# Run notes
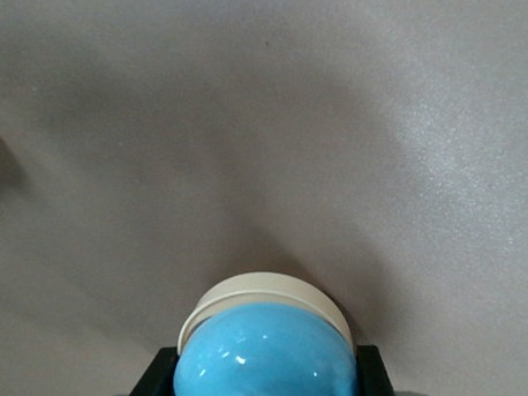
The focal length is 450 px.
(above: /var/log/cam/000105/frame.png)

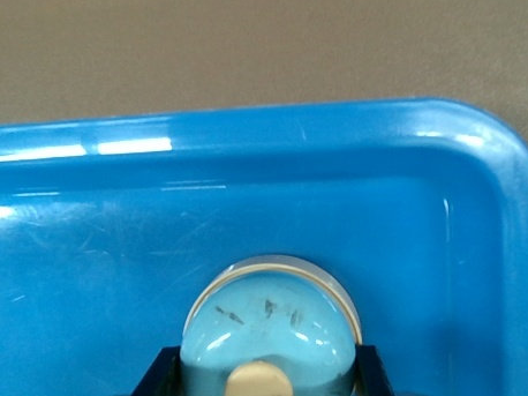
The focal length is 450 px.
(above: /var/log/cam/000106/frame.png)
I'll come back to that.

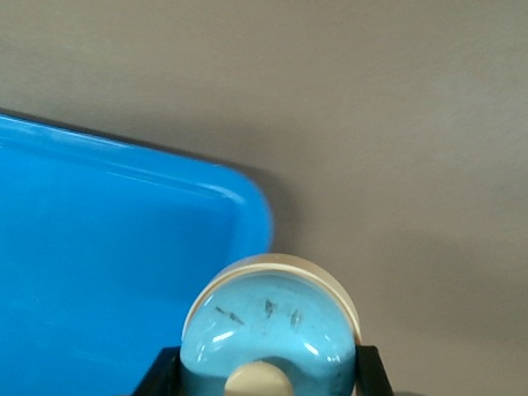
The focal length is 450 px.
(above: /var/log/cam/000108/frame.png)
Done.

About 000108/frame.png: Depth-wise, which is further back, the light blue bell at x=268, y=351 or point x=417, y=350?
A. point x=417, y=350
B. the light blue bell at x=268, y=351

A

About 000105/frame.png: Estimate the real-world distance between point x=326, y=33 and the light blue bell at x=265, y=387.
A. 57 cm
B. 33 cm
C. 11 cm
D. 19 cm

C

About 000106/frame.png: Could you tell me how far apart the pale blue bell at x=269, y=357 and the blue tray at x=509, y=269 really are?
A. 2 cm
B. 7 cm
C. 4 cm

B

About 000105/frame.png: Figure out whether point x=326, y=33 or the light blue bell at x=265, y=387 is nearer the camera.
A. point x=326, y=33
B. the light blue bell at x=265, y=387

B

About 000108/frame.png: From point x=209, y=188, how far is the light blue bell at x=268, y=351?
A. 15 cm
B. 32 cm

A

